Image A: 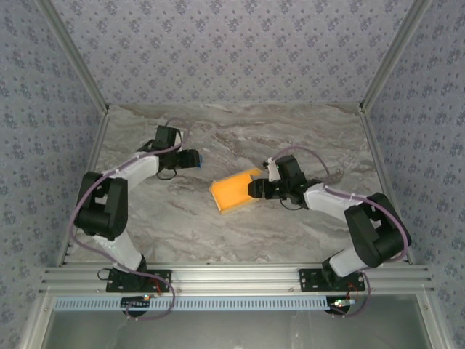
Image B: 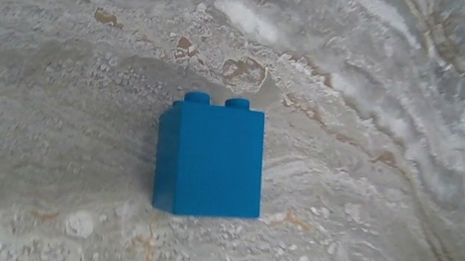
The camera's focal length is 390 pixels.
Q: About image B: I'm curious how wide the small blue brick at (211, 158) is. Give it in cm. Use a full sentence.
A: The estimated width of the small blue brick at (211, 158) is 4.1 cm.
